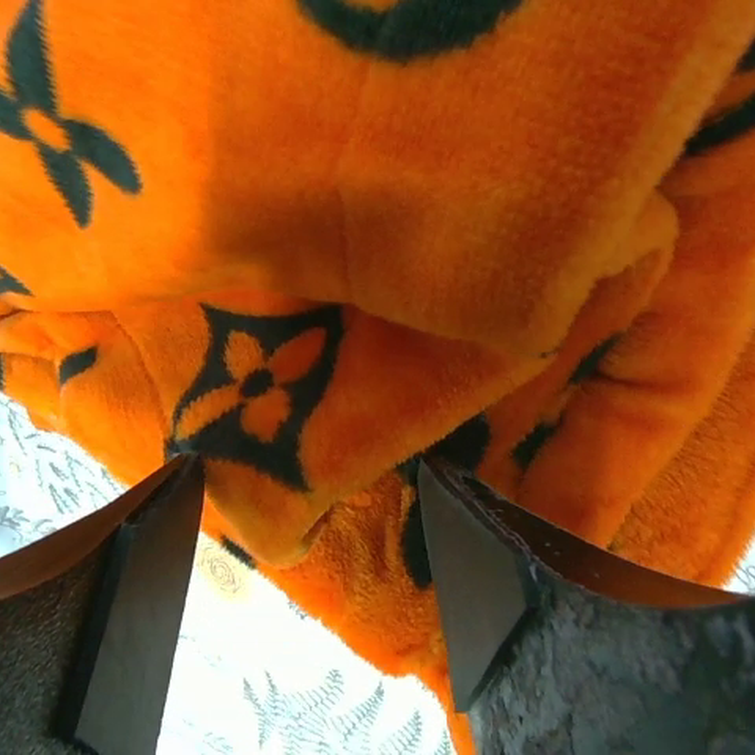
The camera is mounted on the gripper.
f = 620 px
Q: Quick one: lateral offset from the jaws to the orange fabric seen at 600,331 in mm?
A: right: 55 millimetres
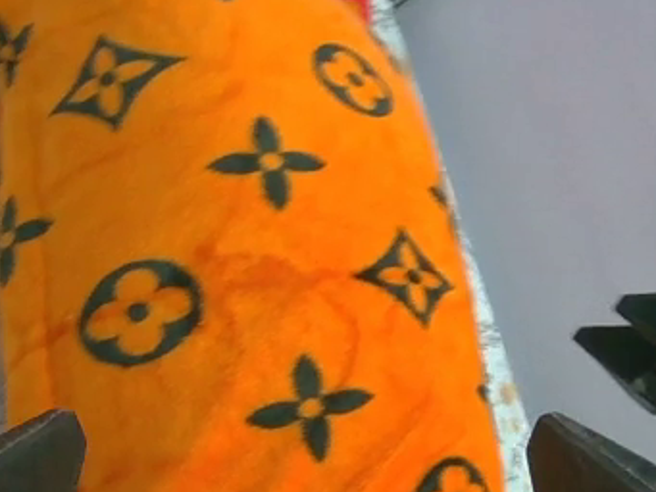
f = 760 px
Q: Quick one: lateral offset from the jaws to the orange fabric seen at 235,287 in mm?
A: left: 33 millimetres
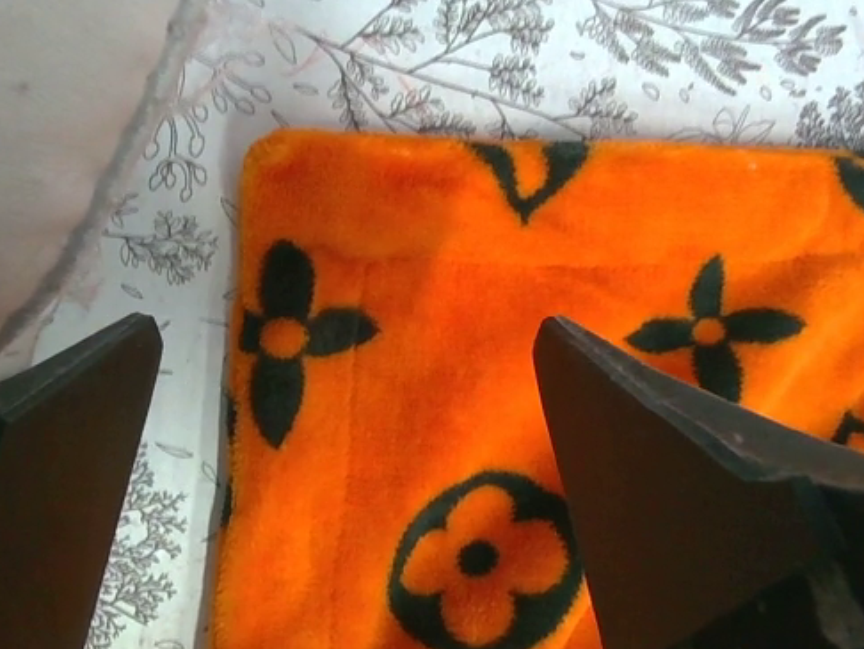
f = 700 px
Q: Quick one: lateral offset from the jaws to the orange fabric seen at 399,528 in mm?
A: right: 15 millimetres
